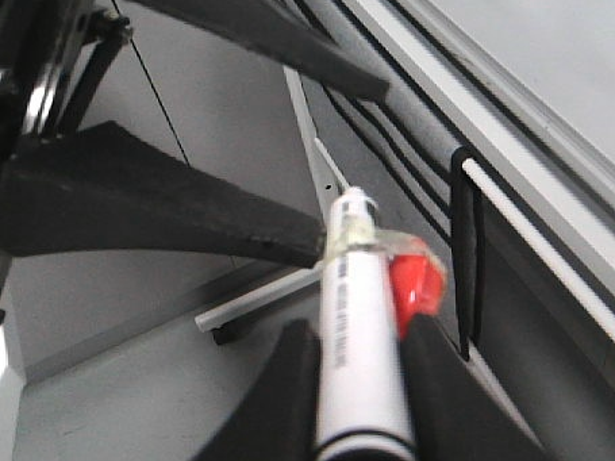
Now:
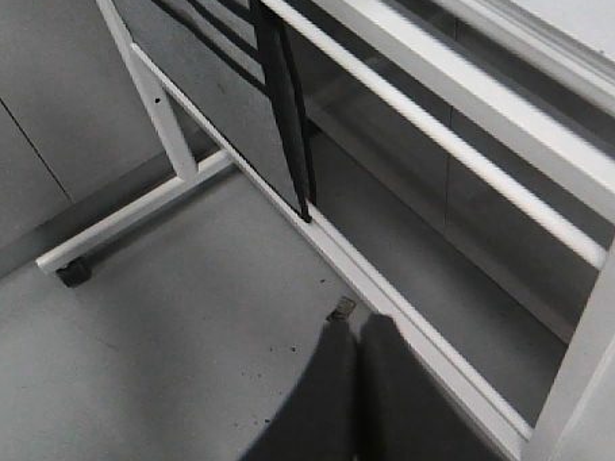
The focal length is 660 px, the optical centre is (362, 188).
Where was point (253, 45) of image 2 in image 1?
[445, 200]
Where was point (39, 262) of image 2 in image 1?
[197, 321]
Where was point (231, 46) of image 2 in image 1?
[421, 192]
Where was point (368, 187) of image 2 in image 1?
[520, 297]
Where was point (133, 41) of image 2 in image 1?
[317, 136]
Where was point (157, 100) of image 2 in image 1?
[328, 187]
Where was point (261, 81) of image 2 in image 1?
[446, 232]
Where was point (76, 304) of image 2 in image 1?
[221, 364]
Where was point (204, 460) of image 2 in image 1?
out of view
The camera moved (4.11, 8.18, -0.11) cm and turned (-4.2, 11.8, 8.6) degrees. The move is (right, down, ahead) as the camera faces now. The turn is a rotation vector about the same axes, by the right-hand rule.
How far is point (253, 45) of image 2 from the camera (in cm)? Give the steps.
In image 1: (445, 200)
Lens distortion: small
With the camera's turn undone = (445, 200) rotated by (4.2, -11.8, -8.6) degrees = (306, 149)
Disparity in y = 149 − 45 = 104 px
Pixels from centre = 149 − 188 = -39 px
Depth = (focal length × move down − pixels from centre × move ahead) ÷ disparity = (660 × 8.18 − (-39) × (-0.11)) ÷ 104 = (5398.8 − 4.29) ÷ 104 = 5394.51 ÷ 104 = 51.9 cm
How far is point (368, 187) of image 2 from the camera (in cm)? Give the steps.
In image 1: (520, 297)
Lens distortion: small
With the camera's turn undone = (520, 297) rotated by (4.2, -11.8, -8.6) degrees = (391, 232)
Disparity in y = 232 − 187 = 45 px
Pixels from centre = 232 − 188 = 44 px
Depth = (focal length × move down − pixels from centre × move ahead) ÷ disparity = (660 × 8.18 − 44 × (-0.11)) ÷ 45 = (5398.8 − (-4.84)) ÷ 45 = 5403.64 ÷ 45 = 120.1 cm
